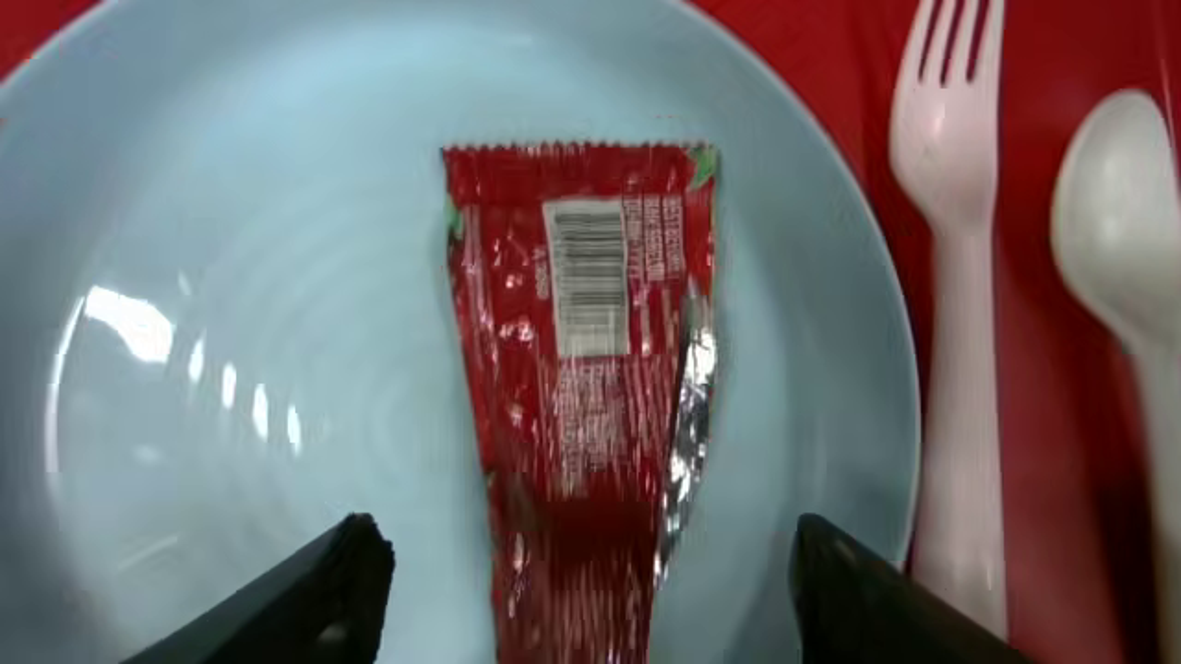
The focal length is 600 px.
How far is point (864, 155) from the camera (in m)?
0.142
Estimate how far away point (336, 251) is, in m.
0.131
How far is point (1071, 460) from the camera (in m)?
0.149
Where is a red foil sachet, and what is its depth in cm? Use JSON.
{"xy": [582, 371], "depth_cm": 12.3}
